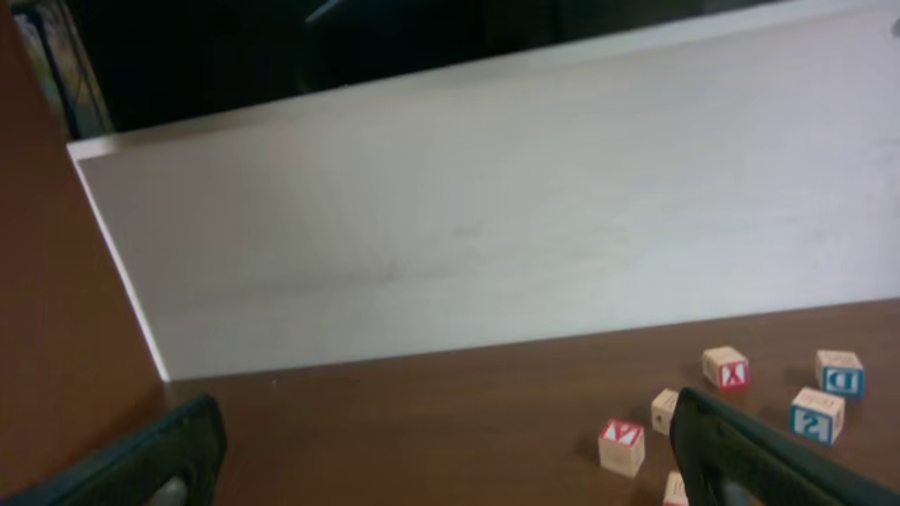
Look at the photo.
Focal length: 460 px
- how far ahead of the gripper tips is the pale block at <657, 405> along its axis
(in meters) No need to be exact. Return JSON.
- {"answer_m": 0.25}
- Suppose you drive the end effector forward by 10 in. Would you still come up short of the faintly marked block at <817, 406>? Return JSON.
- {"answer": false}
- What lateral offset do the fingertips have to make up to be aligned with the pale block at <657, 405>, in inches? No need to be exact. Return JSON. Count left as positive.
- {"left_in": -8}
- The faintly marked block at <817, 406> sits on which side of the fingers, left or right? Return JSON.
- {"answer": "right"}
